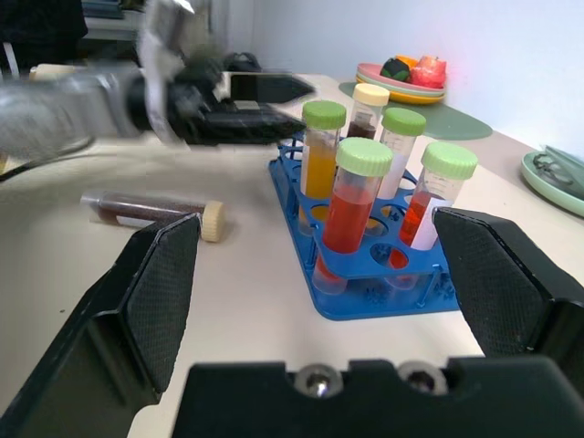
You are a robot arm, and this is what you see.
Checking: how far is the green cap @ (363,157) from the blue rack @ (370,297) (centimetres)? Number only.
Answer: 11.1
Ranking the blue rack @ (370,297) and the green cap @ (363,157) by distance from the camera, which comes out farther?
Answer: blue rack
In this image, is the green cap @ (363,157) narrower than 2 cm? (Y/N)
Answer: N.
